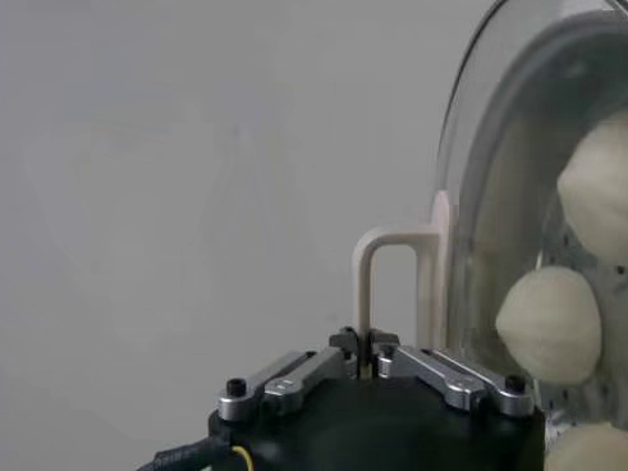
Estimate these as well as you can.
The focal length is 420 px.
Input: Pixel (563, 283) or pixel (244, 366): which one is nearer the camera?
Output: pixel (563, 283)
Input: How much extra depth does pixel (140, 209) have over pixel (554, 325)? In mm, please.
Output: 305 millimeters
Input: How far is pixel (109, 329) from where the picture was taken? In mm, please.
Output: 568 millimeters
